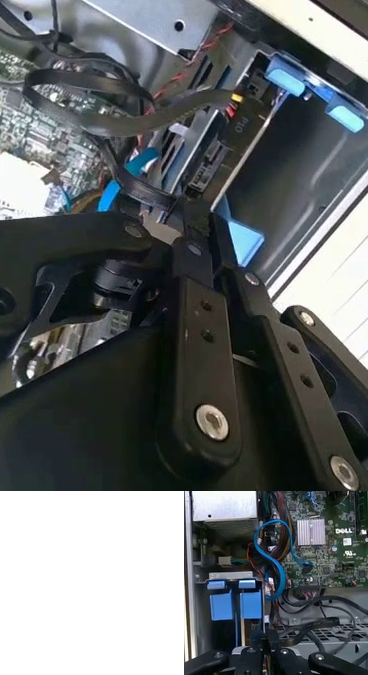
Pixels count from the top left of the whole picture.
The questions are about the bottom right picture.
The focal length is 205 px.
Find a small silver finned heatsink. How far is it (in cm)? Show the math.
Position in the image: (311, 532)
Endpoints: (310, 518), (311, 544)
Size in the image = sqrt((311 - 310)^2 + (544 - 518)^2) = 26 px
True size ≈ 4.2 cm
Distance = focal length * true size / size in the image = 205 * 4.2 / 26 = 33.1 cm
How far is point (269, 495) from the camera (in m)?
0.296
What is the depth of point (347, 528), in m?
0.327
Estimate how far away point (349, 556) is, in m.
0.329
